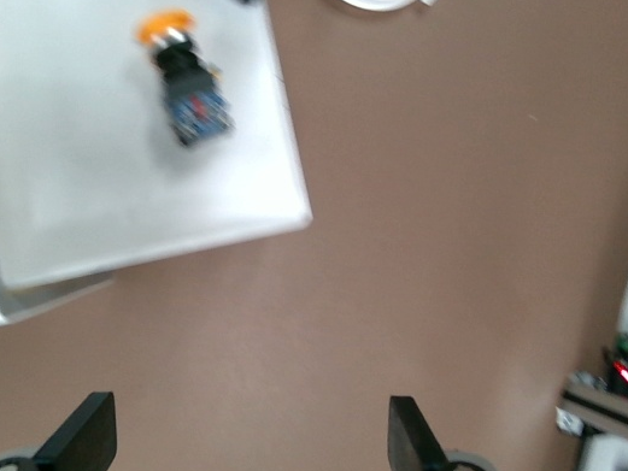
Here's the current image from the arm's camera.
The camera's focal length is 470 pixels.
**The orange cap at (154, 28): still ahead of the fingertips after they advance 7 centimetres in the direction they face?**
Yes

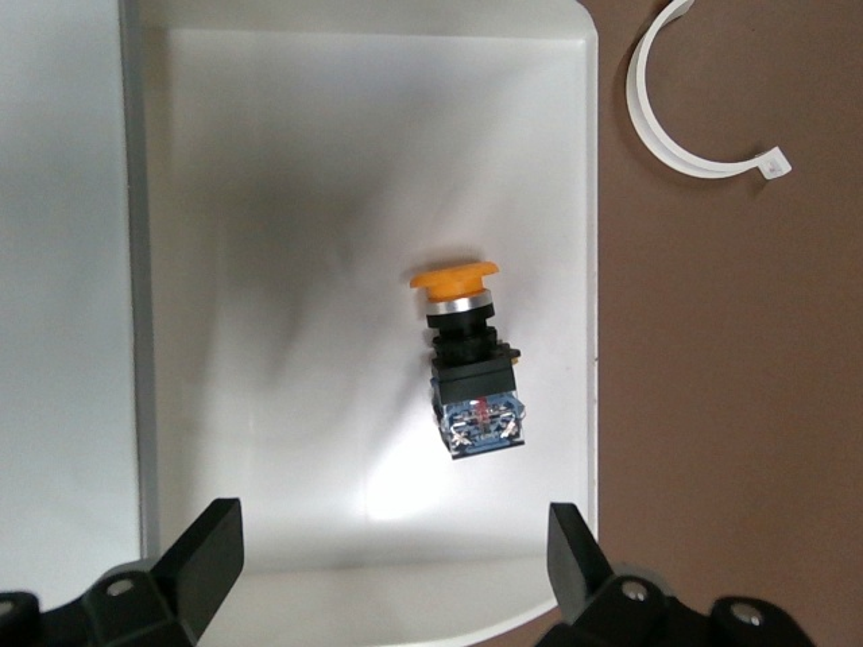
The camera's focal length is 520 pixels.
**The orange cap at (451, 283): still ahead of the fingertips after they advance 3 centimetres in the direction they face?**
Yes

